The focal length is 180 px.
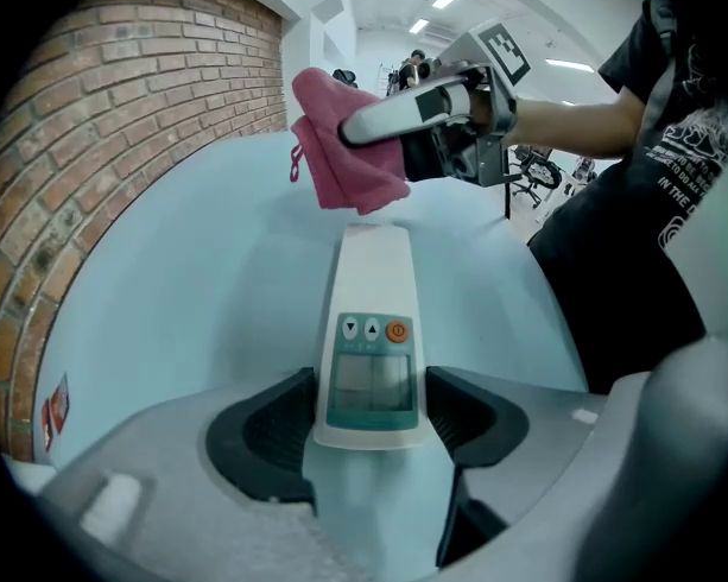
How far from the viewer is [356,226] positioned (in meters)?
0.153

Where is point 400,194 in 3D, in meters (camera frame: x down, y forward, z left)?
(-0.077, 0.129, -0.029)

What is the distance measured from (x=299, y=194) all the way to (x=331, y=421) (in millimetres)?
239

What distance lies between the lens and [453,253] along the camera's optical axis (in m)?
0.169

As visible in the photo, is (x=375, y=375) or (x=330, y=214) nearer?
(x=375, y=375)

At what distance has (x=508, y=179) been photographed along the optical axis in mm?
128

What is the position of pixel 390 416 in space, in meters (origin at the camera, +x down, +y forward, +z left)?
(0.062, 0.079, -0.012)

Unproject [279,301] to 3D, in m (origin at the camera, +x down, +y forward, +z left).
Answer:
(0.008, 0.128, 0.063)

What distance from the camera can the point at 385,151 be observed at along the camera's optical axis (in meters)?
0.115

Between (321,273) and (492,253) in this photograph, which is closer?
(321,273)

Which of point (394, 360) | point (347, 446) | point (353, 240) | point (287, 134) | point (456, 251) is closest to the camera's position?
point (347, 446)

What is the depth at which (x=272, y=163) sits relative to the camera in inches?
10.50

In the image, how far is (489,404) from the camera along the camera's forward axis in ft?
0.145

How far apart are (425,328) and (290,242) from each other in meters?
0.140

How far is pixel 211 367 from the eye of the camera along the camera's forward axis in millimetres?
97

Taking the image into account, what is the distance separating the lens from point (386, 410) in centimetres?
8.0

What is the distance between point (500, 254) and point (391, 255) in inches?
5.73

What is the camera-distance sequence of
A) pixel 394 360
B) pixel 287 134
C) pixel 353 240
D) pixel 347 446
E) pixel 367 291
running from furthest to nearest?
pixel 287 134, pixel 353 240, pixel 367 291, pixel 394 360, pixel 347 446

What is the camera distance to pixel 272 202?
7.69 inches

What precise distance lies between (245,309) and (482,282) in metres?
0.206

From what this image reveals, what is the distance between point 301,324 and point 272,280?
0.047 metres

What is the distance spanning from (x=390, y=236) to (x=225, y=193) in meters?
0.258

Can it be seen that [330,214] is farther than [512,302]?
Yes
